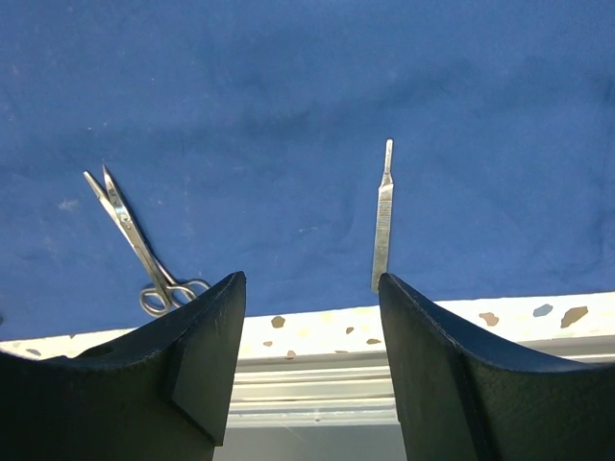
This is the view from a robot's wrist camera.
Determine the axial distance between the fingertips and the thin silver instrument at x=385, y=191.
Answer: Approx. 10.4 cm.
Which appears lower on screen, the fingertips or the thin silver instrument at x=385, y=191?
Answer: The fingertips.
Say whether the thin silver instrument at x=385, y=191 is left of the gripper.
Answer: no
